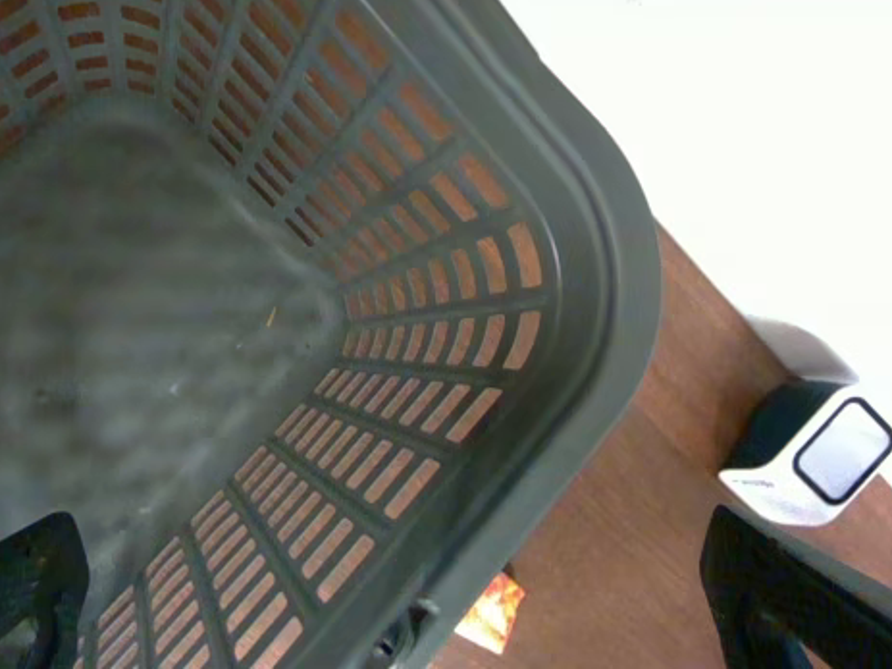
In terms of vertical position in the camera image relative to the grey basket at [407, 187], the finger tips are further down.
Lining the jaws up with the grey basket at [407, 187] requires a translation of 0.4 cm to the right and 0.1 cm up.
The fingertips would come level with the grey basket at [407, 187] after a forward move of 21.7 cm.
